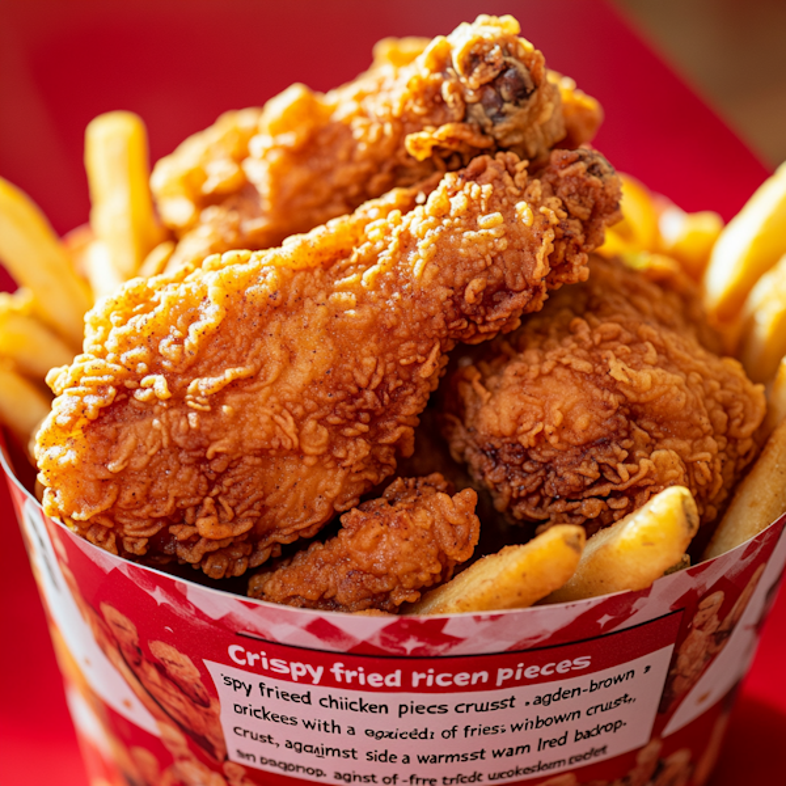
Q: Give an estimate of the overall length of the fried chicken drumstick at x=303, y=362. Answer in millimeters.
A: Around 130mm.
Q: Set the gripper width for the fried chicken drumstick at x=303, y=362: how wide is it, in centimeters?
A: Around 5cm.
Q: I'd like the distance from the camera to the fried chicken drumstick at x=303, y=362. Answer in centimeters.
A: Around 28cm.
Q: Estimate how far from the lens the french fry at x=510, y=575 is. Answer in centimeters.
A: Around 25cm.
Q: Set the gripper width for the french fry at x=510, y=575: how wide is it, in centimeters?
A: Around 1cm.
